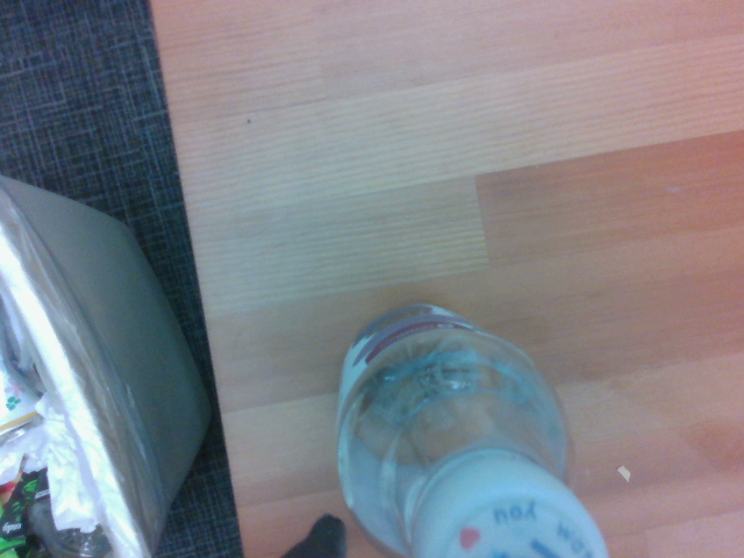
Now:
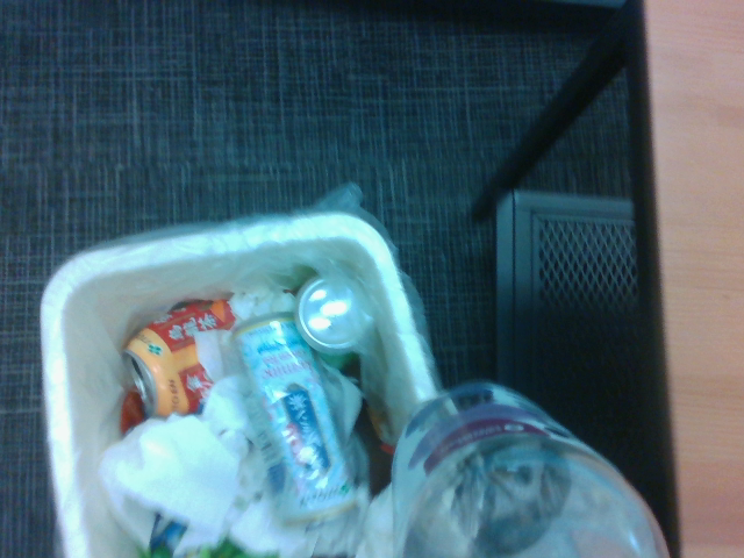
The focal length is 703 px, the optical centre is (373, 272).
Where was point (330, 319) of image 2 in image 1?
out of view
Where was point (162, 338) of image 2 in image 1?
out of view
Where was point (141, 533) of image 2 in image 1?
out of view
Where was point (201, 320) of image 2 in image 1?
out of view
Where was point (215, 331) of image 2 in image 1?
out of view
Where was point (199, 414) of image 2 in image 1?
out of view
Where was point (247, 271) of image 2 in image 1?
out of view
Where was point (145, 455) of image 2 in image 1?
out of view
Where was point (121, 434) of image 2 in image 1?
out of view
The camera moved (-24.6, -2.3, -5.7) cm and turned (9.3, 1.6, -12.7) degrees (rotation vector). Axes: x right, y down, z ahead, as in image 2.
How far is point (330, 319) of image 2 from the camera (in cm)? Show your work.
In image 1: out of view, so can't triangulate
Depth ~ 51.1 cm
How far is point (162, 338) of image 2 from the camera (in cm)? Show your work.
In image 1: out of view, so can't triangulate
Depth ~ 57.0 cm
